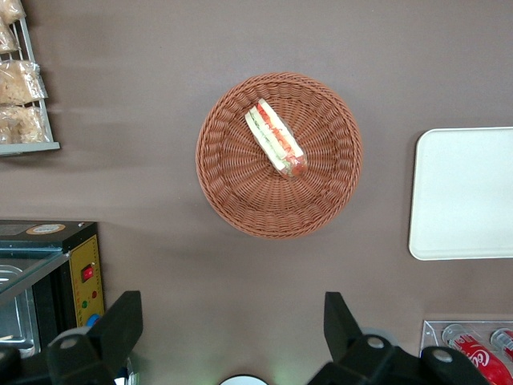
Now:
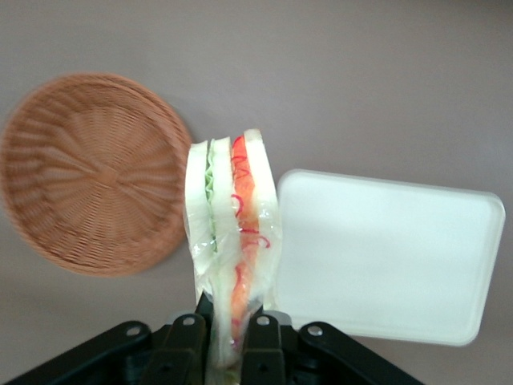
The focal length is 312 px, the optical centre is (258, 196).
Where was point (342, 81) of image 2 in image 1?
[464, 44]
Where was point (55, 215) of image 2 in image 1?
[235, 196]
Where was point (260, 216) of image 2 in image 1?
out of view
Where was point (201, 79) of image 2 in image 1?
[343, 63]
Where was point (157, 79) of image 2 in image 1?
[306, 69]
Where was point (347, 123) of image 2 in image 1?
[470, 81]
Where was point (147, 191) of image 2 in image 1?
[308, 165]
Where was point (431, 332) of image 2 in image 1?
out of view
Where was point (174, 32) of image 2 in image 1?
[317, 26]
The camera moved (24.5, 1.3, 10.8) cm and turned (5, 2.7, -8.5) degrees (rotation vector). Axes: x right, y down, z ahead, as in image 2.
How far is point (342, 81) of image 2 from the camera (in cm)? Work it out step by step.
Same point in image 1: (464, 44)
Lens distortion: small
Without the rotation = (464, 44) rotated by (-5, -2.7, 8.5) degrees = (454, 109)
Parallax in x = 454 - 342 = 112 px
Pixels from centre = 454 - 258 = 196 px
Depth = (focal length * move right - pixels from centre * move ahead) / parallax = (312 * 24.5 - 196 * 10.8) / 112 = (7644 - 2116.8) / 112 = 5527.2 / 112 = 49.4 cm
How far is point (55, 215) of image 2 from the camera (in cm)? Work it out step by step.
Same point in image 1: (235, 196)
Lens distortion: small
Without the rotation = (235, 196) rotated by (-5, -2.7, 8.5) degrees = (218, 219)
Parallax in x = 218 - 55 = 163 px
Pixels from centre = 218 - 258 = -40 px
Depth = (focal length * move right - pixels from centre * move ahead) / parallax = (312 * 24.5 - (-40) * 10.8) / 163 = (7644 - (-432)) / 163 = 8076 / 163 = 49.5 cm
